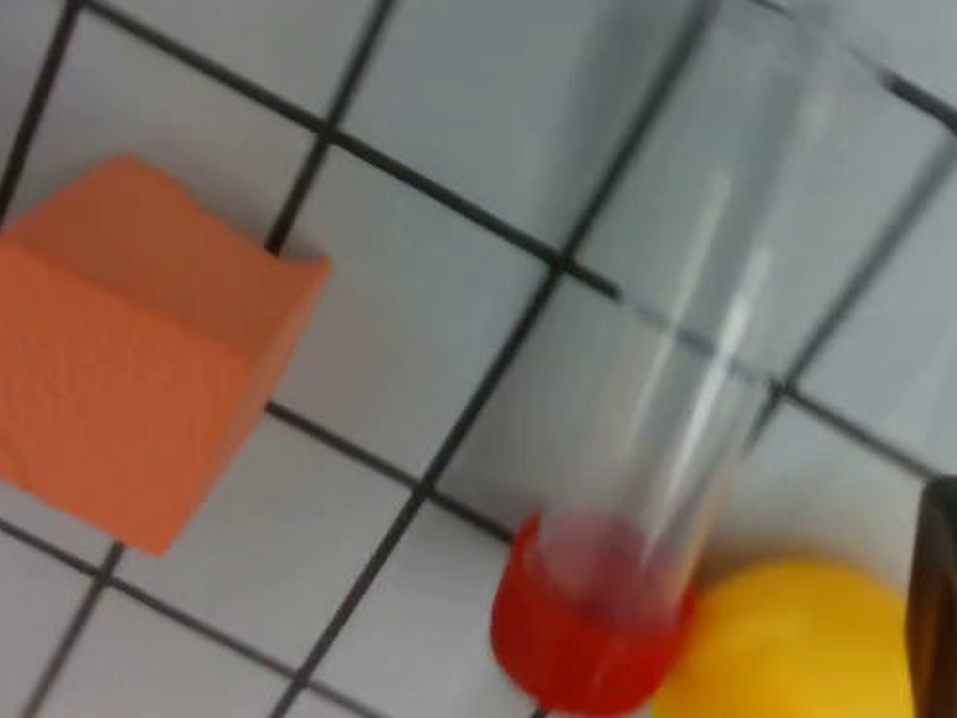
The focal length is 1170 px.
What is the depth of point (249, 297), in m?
0.17
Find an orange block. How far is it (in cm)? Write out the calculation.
Position in the image: (143, 324)
Edge pixels: (38, 495), (193, 200)
Size in the image = sqrt((193 - 38)^2 + (495 - 200)^2) = 333 px
Actual size: about 4.8 cm
Depth = focal length * actual size / size in the image = 1170 * 4.8 / 333 = 16.9 cm
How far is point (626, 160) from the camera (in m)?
0.17
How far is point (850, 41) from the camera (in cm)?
16.5
